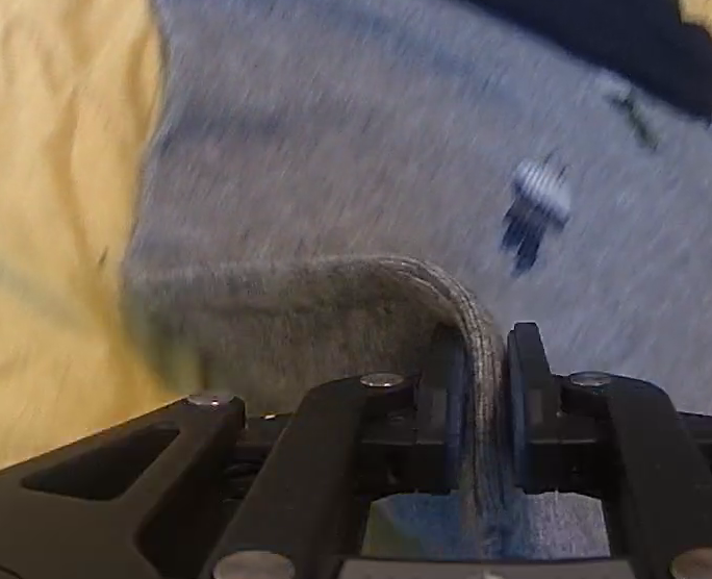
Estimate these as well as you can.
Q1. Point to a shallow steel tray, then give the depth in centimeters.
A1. Not visible.

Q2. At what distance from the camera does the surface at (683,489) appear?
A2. 7.3cm.

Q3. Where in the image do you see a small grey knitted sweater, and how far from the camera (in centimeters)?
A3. (390,108), 31.3cm

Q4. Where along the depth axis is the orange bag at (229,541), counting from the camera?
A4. Not in view.

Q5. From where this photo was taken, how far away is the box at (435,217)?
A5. Not in the image.

